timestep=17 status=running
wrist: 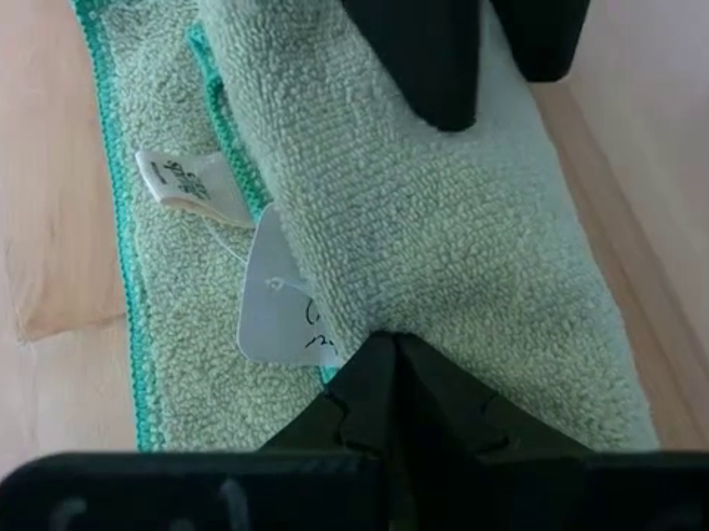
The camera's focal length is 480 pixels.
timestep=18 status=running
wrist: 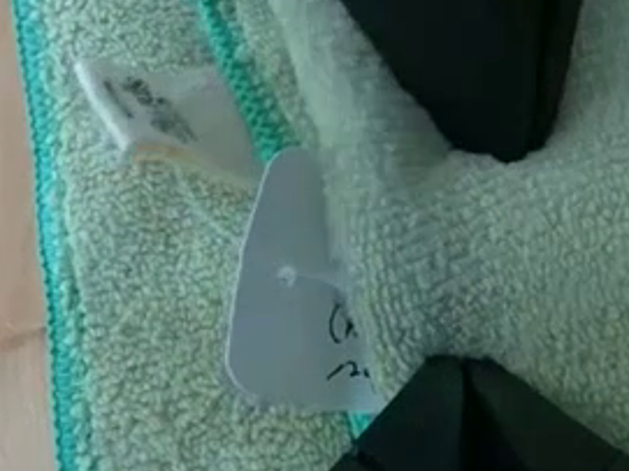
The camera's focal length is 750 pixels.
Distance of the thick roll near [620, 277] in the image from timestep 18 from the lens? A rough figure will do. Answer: The camera sees the thick roll near [620, 277] in the image from timestep 18 at a depth of 96 mm.
